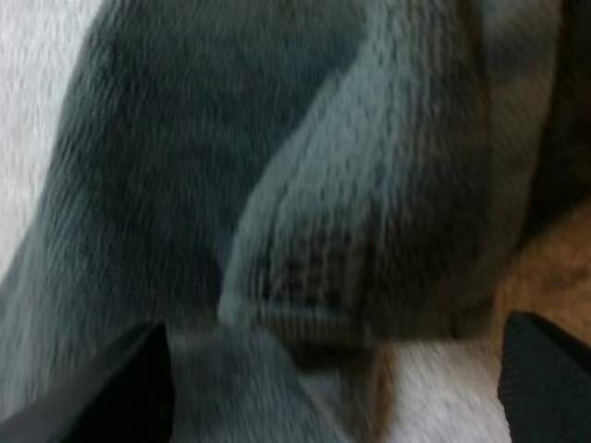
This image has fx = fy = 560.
[request] Straight-line distance, the towel located at <351, 212> to the spot at <80, 132>? Use a full sentence.
[reply] The real-world distance between the towel located at <351, 212> and the spot at <80, 132> is approximately 76 mm.
[request] Give the depth of the towel located at <351, 212> relative to the camera. Use a full sentence.
[reply] The towel located at <351, 212> appears at a camera distance of 122 mm.
[request] Give me the range from the camera to the spot at <80, 132>. Use a full sentence.
[reply] The distance between the lens and the spot at <80, 132> is 147 mm.
[request] Is the spot at <449, 149> further back in the scene than the spot at <514, 409>? Write 1 for yes and 0 for no.
[reply] 1
[request] What is the depth value of the spot at <303, 189>? Use a full sentence.
[reply] The depth of the spot at <303, 189> is 127 mm.
[request] How long would a straight line from the spot at <449, 149> to the spot at <303, 189> be? Use a full sentence.
[reply] The actual distance between the spot at <449, 149> and the spot at <303, 189> is close to 33 mm.
[request] In this picture, how far from the camera is the spot at <452, 55>? Use a full sentence.
[reply] Along the camera's viewing axis, the spot at <452, 55> is 117 mm out.
